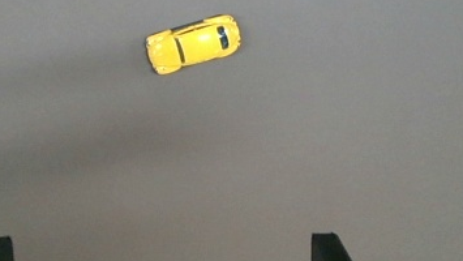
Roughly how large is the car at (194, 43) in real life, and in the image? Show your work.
Actual size ≈ 11.0 cm
Edge pixels: (147, 58), (240, 30)
Size in pixels = sqrt((240 - 147)^2 + (58 - 30)^2) = 97 px
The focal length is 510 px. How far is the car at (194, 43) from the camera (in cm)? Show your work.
Depth = focal length * actual size / size in pixels = 510 * 11.0 / 97 = 57.8 cm
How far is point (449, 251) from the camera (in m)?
0.634
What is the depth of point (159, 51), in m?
0.571
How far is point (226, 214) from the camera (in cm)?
62.1
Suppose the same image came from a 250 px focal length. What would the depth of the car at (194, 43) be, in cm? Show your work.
Depth = focal length * actual size / size in pixels = 250 * 11.0 / 97 = 28.4 cm
